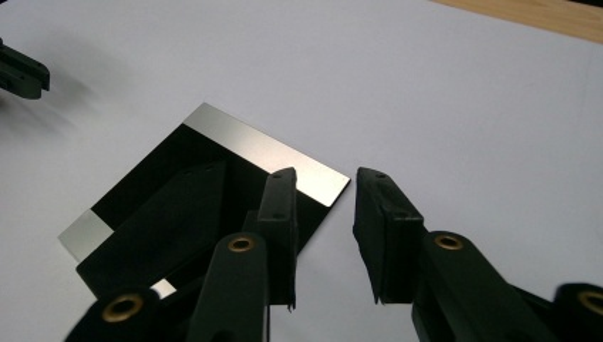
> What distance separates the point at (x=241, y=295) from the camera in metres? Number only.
0.055
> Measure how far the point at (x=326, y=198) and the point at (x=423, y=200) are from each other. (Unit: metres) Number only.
0.067
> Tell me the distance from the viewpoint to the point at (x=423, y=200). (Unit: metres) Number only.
0.214
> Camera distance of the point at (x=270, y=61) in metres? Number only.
0.309
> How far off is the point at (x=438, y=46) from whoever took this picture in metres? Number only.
0.292
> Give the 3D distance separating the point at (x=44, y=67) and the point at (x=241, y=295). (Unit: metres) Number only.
0.335
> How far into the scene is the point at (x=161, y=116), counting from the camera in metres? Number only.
0.288
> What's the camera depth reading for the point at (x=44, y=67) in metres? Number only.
0.278
